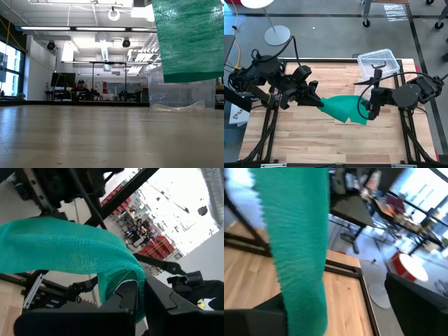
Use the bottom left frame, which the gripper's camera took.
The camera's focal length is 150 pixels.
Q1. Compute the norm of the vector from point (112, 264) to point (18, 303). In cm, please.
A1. about 70.1 centimeters

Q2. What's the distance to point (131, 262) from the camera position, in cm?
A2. about 10.4 centimeters

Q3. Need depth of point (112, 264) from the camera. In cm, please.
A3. about 10.7 centimeters

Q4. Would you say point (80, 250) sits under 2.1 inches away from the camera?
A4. nope

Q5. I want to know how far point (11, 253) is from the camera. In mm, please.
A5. about 122 millimeters

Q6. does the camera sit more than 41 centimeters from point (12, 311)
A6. yep

